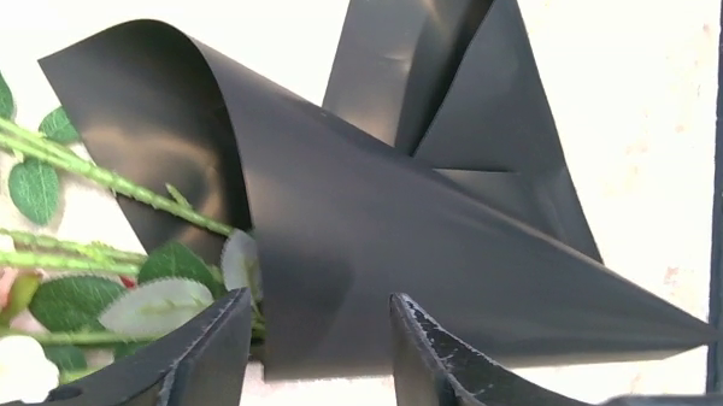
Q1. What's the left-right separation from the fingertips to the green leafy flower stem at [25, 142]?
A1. left by 125 mm

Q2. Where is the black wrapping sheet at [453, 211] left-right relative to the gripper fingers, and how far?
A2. right by 56 mm

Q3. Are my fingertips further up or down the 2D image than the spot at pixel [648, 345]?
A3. up

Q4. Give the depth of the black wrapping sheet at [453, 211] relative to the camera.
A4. 206 mm

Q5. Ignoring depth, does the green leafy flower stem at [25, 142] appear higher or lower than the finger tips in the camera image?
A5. higher

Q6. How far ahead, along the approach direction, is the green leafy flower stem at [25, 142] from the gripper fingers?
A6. 76 mm

